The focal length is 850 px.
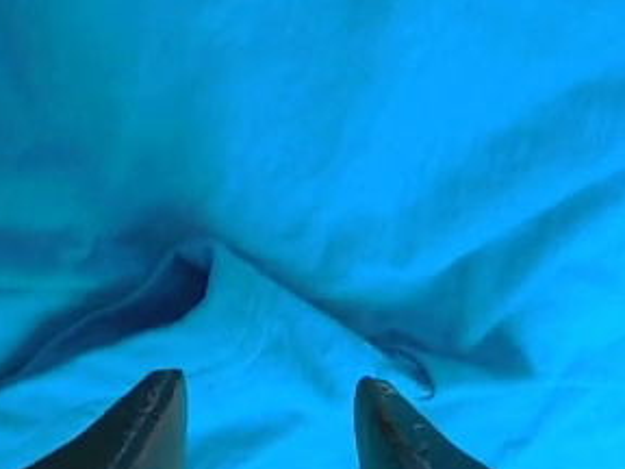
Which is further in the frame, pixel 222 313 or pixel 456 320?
pixel 456 320

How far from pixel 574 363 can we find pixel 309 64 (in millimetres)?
169

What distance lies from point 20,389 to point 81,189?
44 millimetres

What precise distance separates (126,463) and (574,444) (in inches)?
10.49

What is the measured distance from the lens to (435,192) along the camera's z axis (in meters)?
0.217

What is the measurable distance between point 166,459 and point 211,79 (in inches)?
3.14

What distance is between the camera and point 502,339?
26.5cm

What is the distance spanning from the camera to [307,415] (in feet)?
0.762

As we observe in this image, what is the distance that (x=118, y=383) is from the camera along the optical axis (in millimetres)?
183

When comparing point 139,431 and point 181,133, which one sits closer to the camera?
point 139,431

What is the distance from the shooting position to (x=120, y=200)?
0.170 m

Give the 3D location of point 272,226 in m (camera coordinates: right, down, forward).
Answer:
(-0.009, -0.002, 0.193)

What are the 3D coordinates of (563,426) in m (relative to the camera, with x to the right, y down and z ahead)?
(0.093, 0.072, 0.315)

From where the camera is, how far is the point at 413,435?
0.362 ft

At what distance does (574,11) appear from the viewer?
216mm

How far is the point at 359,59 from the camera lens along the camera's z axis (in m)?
0.187

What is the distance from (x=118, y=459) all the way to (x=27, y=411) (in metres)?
0.085

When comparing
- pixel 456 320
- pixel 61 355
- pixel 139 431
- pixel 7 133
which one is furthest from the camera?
pixel 456 320

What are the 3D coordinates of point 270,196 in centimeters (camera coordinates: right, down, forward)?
(-1.0, -0.8, 18.9)

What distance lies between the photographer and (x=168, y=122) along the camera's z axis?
168mm

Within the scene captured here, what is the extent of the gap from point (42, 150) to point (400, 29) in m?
0.082

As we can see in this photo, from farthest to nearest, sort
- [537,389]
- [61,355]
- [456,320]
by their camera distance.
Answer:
1. [537,389]
2. [456,320]
3. [61,355]

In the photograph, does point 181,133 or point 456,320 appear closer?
point 181,133
